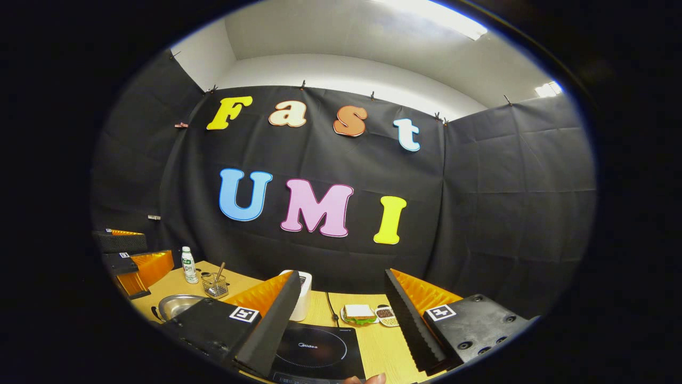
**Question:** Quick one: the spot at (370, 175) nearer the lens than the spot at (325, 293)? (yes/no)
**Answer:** No

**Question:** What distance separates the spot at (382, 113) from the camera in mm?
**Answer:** 1164 millimeters

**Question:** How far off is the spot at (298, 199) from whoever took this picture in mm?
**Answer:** 949 millimeters

